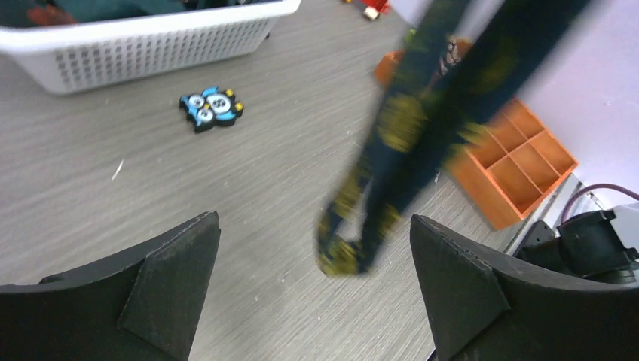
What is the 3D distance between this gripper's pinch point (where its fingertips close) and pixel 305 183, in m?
0.280

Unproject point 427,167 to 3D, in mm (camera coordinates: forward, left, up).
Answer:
(137, -46, 7)

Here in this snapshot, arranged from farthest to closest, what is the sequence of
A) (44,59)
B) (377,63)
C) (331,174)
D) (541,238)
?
(377,63) > (541,238) > (331,174) > (44,59)

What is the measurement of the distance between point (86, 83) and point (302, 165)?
266 millimetres

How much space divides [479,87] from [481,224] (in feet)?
1.508

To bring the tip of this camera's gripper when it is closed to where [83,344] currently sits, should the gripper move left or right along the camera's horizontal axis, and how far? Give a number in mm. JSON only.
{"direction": "left", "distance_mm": 45}

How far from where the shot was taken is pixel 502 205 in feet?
1.637

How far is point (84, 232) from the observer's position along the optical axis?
30.8cm

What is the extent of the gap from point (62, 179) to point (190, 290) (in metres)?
0.300

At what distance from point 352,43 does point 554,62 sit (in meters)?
0.390

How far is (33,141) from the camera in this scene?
1.086 ft

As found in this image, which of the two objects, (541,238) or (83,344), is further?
(541,238)

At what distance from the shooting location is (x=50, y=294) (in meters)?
0.056

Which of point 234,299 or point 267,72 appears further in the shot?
point 267,72

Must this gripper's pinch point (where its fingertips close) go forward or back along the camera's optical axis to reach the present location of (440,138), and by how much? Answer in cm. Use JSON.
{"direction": "back", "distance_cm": 2.1}

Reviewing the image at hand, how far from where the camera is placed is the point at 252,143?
427 millimetres

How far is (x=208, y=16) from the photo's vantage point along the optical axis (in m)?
0.356

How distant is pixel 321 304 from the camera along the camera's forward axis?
0.359m

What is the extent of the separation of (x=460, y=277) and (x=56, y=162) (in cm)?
39.2

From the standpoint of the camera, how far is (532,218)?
569 millimetres

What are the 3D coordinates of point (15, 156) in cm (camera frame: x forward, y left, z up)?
(31.8, 30.0, 2.6)

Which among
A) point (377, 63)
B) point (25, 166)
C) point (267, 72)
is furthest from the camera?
point (377, 63)

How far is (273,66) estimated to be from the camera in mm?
510

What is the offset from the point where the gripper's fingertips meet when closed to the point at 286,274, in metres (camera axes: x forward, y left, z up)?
(0.211, 0.034, -0.084)

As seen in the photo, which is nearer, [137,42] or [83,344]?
[83,344]

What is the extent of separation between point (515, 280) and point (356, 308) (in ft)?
1.058

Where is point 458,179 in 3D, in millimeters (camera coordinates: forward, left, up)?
(539, -231, 6)
